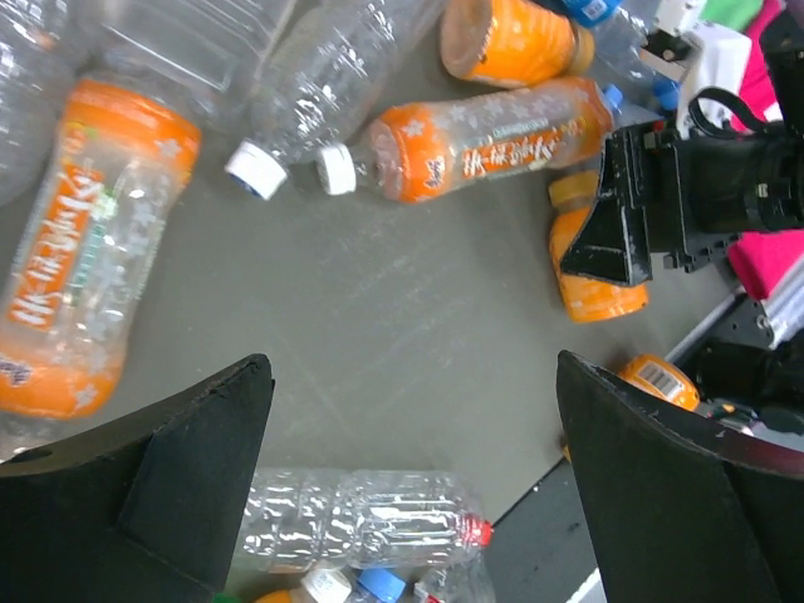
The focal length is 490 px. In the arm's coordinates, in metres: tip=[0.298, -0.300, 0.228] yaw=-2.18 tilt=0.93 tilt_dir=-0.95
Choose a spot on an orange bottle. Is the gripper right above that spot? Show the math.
Orange bottle: pixel (500, 43)
Going straight down, the gripper lands at: (293, 326)
Gap right in the picture ≈ 0.127 m
Gap up in the picture ≈ 0.190 m
Picture right, in the arm's axes = (cos(yaw), sin(yaw)) = (cos(-2.18), sin(-2.18)) = (-0.572, -0.820)
Picture up, in the arm's axes = (-sin(yaw), cos(yaw)) = (0.820, -0.572)
Move = gap right × picture right + gap up × picture up = 0.127 × (-0.572, -0.820) + 0.190 × (0.820, -0.572) = (0.083, -0.213) m
Target = tip + move = (0.298, -0.300) + (0.083, -0.213) = (0.381, -0.513) m
Length of the move = √(0.083² + (-0.213)²) = 0.229 m
Lined up (within 0.02 m)? 0.229 ≥ 0.02, so no
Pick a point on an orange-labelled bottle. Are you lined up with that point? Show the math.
Orange-labelled bottle: pixel (422, 151)
Going straight down, the gripper lands at: (293, 326)
Gap right in the picture ≈ 0.070 m
Gap up in the picture ≈ 0.111 m
Picture right, in the arm's axes = (cos(yaw), sin(yaw)) = (cos(-2.18), sin(-2.18)) = (-0.572, -0.820)
Picture up, in the arm's axes = (-sin(yaw), cos(yaw)) = (0.820, -0.572)
Move = gap right × picture right + gap up × picture up = 0.070 × (-0.572, -0.820) + 0.111 × (0.820, -0.572) = (0.051, -0.121) m
Target = tip + move = (0.298, -0.300) + (0.051, -0.121) = (0.349, -0.421) m
Length of the move = √(0.051² + (-0.121)²) = 0.131 m
Lined up (within 0.02 m)? 0.131 ≥ 0.02, so no
